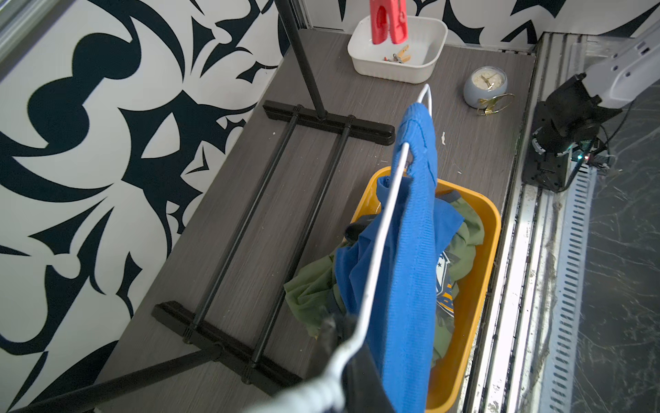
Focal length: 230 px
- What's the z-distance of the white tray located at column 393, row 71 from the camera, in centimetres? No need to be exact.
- Roughly 61 cm.
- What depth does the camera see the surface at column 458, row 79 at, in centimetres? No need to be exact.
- 61 cm.
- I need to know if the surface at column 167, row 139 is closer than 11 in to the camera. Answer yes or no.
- no
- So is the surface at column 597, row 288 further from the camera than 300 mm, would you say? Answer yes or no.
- yes
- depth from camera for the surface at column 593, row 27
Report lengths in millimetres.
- The camera is 559 mm from the surface at column 593, row 27.
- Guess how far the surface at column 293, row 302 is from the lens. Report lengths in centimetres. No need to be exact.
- I'd estimate 37 cm.
